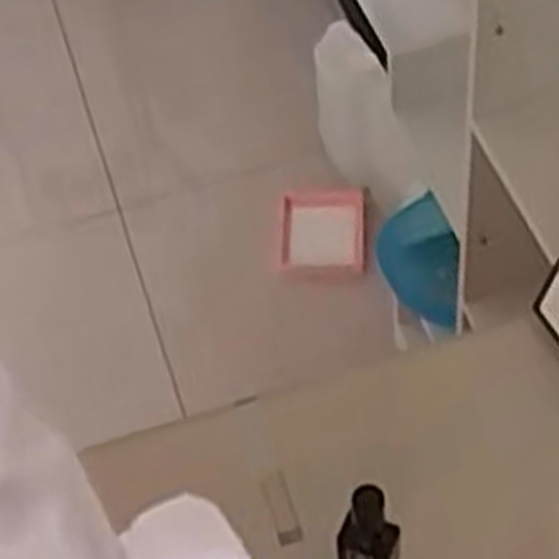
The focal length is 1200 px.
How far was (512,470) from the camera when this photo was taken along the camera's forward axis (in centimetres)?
74.8

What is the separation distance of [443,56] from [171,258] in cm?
64.3

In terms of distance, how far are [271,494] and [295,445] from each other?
3.3cm

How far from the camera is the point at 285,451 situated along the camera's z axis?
737 mm

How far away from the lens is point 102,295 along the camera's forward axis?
1776 millimetres

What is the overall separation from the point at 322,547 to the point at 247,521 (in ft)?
0.156

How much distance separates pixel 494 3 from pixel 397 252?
0.550 meters

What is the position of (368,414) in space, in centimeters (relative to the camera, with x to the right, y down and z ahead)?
(5.5, 8.3, 74.4)

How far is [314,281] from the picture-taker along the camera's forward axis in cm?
167.9

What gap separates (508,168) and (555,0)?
20.1cm

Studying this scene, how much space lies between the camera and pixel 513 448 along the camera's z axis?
75.4 centimetres

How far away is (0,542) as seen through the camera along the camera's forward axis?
345mm

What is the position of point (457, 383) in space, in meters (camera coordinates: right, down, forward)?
(0.114, 0.066, 0.763)

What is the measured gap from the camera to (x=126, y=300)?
1.765m

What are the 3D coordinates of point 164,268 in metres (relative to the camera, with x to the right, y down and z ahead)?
(-0.162, -0.016, 1.711)

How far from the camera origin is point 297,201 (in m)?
1.695

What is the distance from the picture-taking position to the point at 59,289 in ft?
5.848
